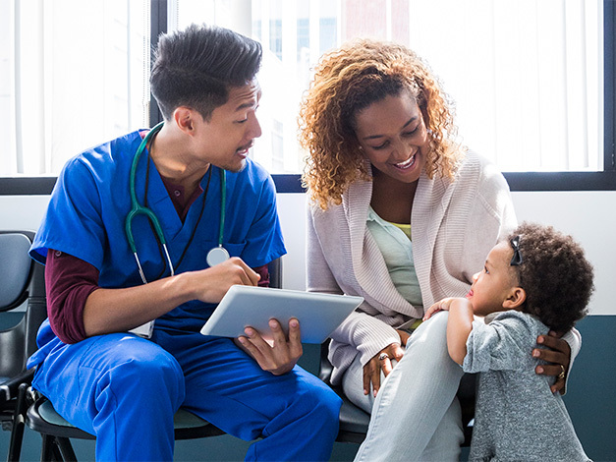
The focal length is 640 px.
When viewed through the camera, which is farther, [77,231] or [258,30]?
[258,30]

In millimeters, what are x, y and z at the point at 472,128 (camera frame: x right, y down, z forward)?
(531, -332, 2060)

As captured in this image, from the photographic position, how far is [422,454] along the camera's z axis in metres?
1.22

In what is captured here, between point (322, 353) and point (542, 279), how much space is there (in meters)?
0.65

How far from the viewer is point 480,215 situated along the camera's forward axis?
1.53 metres

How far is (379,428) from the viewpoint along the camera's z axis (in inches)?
47.8

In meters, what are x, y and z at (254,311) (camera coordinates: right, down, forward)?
(-0.10, 0.15, 1.20)

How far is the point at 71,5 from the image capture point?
86.9 inches

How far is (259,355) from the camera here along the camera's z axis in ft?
4.45

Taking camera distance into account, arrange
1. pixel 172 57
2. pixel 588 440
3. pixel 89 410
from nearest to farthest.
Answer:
1. pixel 89 410
2. pixel 172 57
3. pixel 588 440

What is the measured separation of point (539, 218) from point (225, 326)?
116 centimetres

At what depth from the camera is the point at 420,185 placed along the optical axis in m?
1.57

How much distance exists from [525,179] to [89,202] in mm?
1296

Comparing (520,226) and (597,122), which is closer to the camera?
(520,226)

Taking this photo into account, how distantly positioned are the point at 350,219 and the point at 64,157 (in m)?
1.15

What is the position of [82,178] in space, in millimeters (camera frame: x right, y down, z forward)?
(-481, -112, 1395)

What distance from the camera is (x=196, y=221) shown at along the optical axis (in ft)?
4.89

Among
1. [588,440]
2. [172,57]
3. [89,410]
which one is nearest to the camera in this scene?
[89,410]

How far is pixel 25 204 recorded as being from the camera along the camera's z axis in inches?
85.1

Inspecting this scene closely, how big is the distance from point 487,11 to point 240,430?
4.90 feet

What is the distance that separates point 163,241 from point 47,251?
0.24 metres

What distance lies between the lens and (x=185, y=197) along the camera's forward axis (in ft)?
4.96
